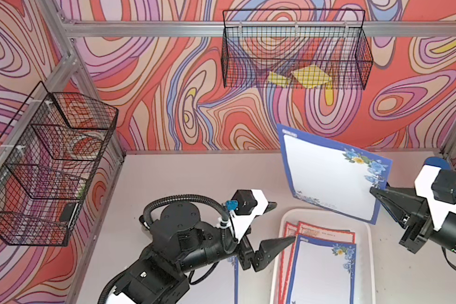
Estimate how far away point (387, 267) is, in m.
0.955
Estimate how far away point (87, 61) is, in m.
0.991
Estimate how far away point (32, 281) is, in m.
0.815
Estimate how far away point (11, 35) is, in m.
0.753
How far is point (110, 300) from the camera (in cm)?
48.0
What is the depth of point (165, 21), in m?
0.911
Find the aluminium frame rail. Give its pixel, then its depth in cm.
(71, 28), 89.0 cm
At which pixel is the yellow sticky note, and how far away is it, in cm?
(310, 76), 92.6 cm
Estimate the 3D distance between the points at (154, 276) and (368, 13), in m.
0.840
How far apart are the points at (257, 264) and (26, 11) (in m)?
0.798
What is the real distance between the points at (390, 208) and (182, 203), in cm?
31.7
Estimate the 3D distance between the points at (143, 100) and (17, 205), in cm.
51.6
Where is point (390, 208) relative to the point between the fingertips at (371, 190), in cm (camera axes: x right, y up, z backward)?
2.8, -2.7, 0.6
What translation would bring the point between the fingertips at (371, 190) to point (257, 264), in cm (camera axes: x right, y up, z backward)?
-17.8, -12.2, -2.9
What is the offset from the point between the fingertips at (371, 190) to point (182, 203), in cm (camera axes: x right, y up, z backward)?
-28.8, -1.9, 1.9
